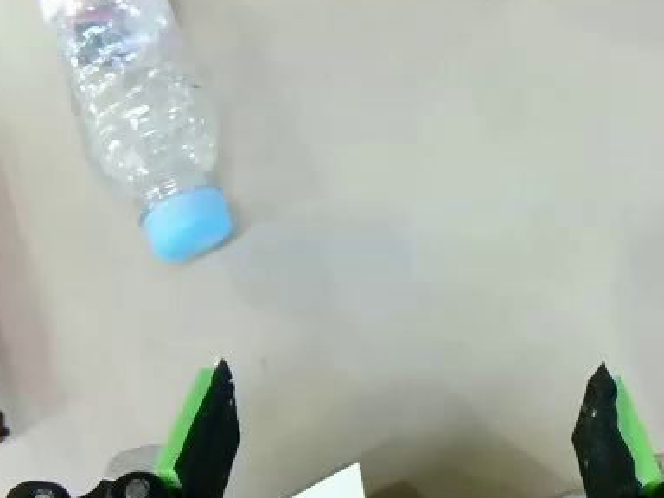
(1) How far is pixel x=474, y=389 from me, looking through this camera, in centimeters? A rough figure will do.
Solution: 23
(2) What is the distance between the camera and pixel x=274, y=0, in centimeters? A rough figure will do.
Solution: 26
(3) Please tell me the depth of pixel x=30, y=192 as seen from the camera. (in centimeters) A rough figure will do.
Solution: 28
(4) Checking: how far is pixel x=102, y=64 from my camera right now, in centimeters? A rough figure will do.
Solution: 23
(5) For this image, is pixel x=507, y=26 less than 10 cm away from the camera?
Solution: No.
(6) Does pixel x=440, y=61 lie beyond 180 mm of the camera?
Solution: Yes.
